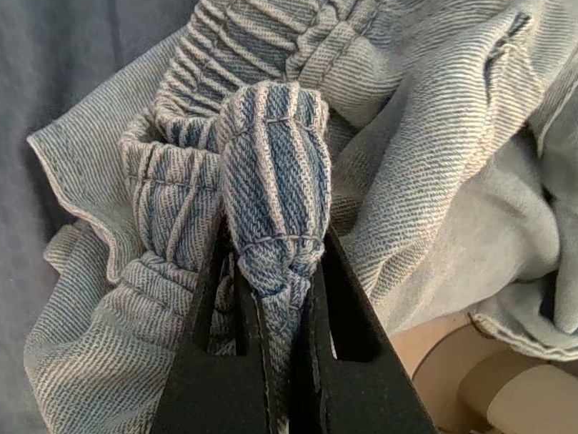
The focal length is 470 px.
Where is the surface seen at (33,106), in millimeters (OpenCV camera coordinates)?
(-82, -36, 140)

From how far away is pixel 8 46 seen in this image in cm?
13.3

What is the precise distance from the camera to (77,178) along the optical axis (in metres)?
0.135

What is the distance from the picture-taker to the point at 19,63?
0.136 metres

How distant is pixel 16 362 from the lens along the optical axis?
0.163m

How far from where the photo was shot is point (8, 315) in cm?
15.5

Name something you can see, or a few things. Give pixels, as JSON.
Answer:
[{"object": "waistband", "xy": [273, 181]}]

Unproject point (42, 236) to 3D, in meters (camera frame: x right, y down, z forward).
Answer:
(-0.088, 0.007, 0.154)

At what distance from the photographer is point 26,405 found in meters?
0.174

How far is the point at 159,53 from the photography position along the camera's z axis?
0.498ft

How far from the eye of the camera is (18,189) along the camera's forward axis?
5.70 inches
